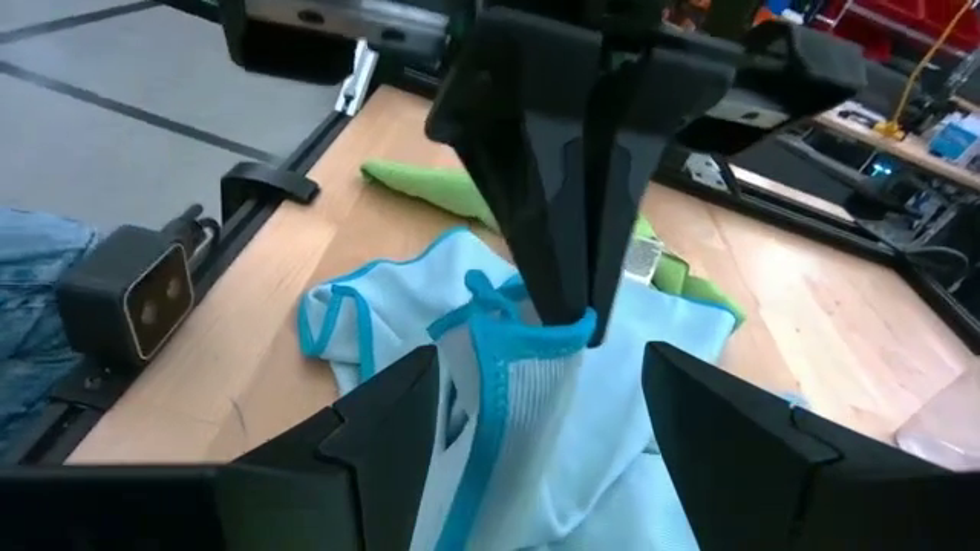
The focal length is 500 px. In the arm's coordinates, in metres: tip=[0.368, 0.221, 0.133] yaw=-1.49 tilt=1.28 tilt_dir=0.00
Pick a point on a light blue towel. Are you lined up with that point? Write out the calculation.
Light blue towel: pixel (521, 400)
Going straight down, the gripper lands at: (540, 363)
Offset right in the picture ≈ -0.002 m
Offset up in the picture ≈ -0.005 m
Picture right, in the arm's axes = (cos(yaw), sin(yaw)) = (cos(-1.49), sin(-1.49)) = (0.081, -0.997)
Picture up, in the arm's axes = (-sin(yaw), cos(yaw)) = (0.997, 0.081)
Move = offset right * picture right + offset up * picture up = -0.002 * (0.081, -0.997) + (-0.005) * (0.997, 0.081) = (-0.005, 0.002) m
Goal = tip + move = (0.368, 0.221) + (-0.005, 0.002) = (0.363, 0.223) m
Distance to move = sqrt((-0.005)^2 + 0.002^2) = 0.005 m
Lined up (within 0.02 m)? 0.005 < 0.02, so yes
